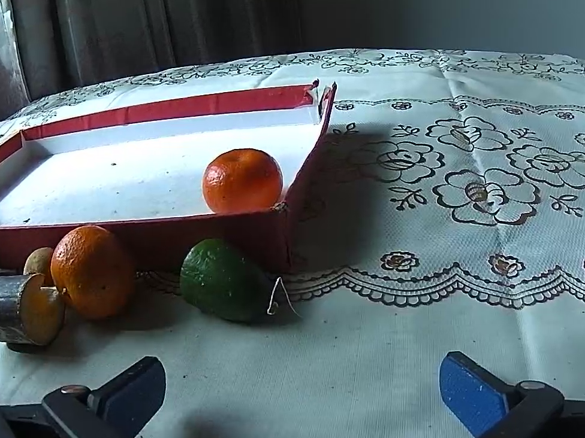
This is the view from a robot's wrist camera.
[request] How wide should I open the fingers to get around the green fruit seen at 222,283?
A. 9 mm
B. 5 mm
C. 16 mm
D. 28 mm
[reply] D
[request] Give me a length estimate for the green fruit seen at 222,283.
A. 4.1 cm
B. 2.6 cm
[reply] A
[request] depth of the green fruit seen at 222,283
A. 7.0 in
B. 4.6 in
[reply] A
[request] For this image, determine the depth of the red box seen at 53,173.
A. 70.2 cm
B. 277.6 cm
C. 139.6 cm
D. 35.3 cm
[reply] D
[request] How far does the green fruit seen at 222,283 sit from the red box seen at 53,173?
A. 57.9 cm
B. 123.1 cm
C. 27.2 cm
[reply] C
